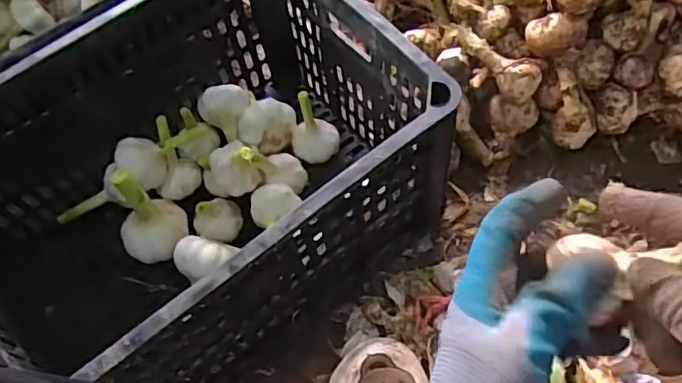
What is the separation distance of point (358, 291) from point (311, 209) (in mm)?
220

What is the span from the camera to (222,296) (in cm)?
46.0

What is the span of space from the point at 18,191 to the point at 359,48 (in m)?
0.38

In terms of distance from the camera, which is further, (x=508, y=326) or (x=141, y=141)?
(x=141, y=141)

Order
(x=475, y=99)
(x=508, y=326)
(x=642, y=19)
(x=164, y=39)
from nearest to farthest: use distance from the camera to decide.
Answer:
(x=508, y=326)
(x=164, y=39)
(x=642, y=19)
(x=475, y=99)

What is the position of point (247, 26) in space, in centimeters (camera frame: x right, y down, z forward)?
(-10.7, -19.0, 66.0)

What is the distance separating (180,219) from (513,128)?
40.2 cm

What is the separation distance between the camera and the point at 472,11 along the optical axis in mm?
675

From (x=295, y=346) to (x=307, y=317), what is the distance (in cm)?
3.2

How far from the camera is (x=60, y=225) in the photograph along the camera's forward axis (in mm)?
642

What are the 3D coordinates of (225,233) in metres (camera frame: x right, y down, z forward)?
(-0.124, 0.045, 0.622)

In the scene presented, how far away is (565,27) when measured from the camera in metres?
0.62

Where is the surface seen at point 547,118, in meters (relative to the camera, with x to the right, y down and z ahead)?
(0.249, -0.088, 0.697)

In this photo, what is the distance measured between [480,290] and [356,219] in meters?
0.24

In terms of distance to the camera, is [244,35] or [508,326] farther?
[244,35]

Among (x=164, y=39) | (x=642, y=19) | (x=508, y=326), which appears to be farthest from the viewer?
(x=642, y=19)

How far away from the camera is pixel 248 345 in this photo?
1.890 feet

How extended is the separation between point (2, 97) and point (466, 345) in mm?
460

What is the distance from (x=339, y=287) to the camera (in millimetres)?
609

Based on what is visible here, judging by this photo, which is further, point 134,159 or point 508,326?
point 134,159

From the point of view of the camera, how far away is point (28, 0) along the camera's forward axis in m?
0.62

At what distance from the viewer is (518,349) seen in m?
0.26

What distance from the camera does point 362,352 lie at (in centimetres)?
55.1
